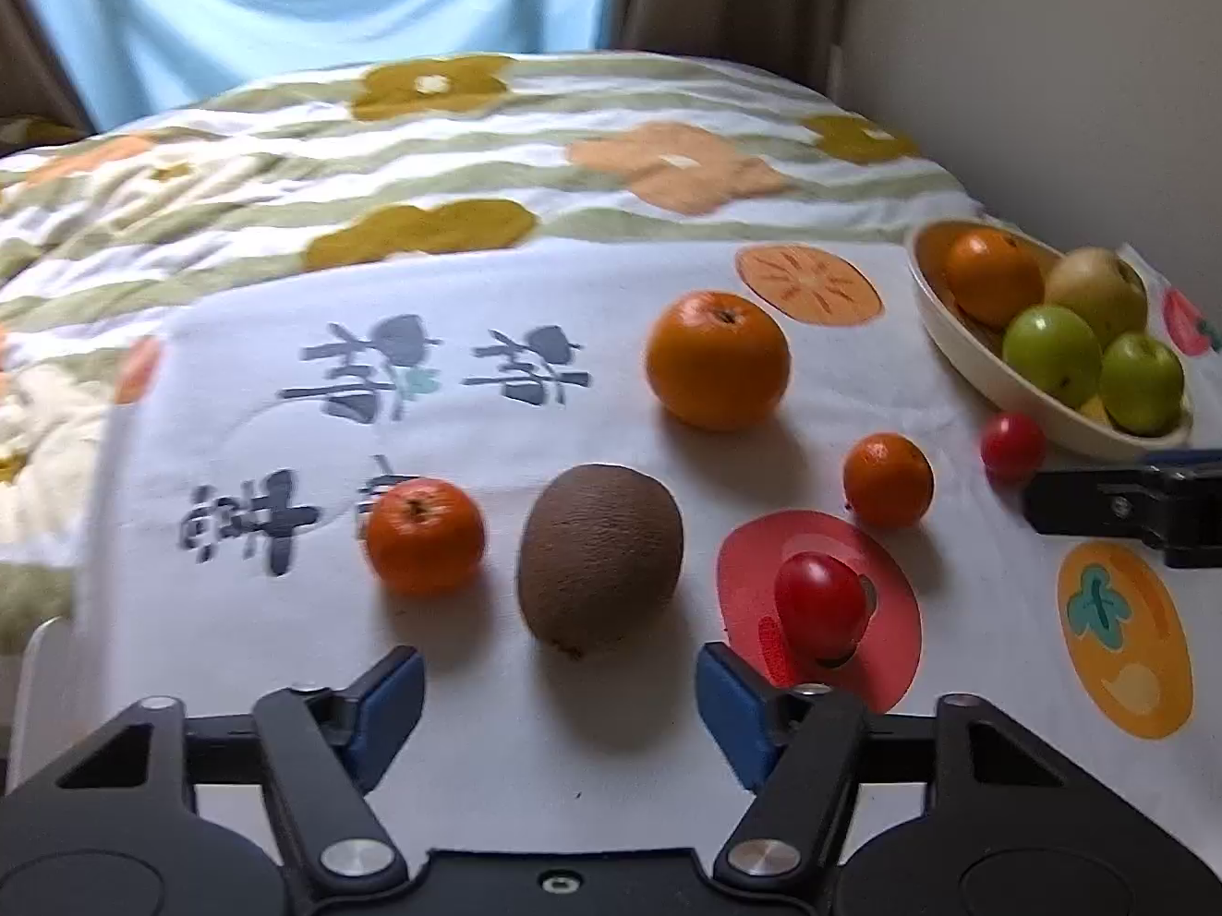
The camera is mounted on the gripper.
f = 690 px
Query: Thinking about their actual sizes, which is smaller, the small red fruit located at (821, 603) or the large orange located at (719, 353)?
Result: small red fruit
Query: Hey, how would you shift the brown kiwi located at (606, 536) so it ends up where the small red fruit located at (821, 603) is? Use the camera's left/right, up/down and forward/back. Give it in centimetres. Positive means right and down and forward.
Result: +6.7, +2.1, +0.3
Query: For reaching the brown kiwi, does the large orange located at (719, 353) go up or down in the picture?
Result: down
Query: Is the brown kiwi too wide relative to a 9 centimetres gripper opening? Answer yes or no.
Result: No
